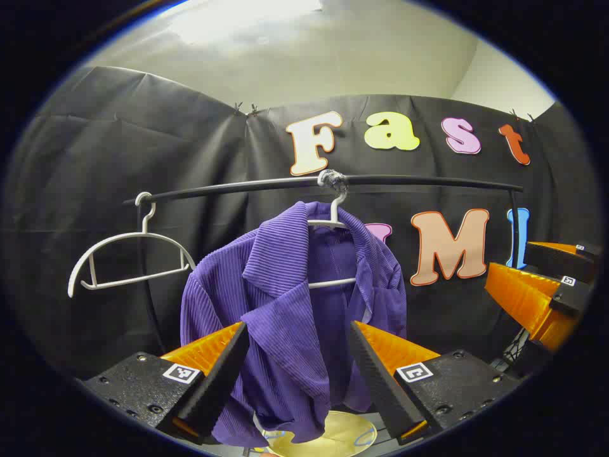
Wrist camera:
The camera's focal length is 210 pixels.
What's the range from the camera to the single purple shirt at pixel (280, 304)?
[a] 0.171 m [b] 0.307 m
[a]

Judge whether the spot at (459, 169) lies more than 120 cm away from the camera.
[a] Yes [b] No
[b]

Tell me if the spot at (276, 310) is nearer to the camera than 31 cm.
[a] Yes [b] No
[a]

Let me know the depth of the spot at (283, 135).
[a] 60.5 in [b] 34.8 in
[b]

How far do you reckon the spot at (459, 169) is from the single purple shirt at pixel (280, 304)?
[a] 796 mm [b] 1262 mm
[a]

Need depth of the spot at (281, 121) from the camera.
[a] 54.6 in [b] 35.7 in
[b]

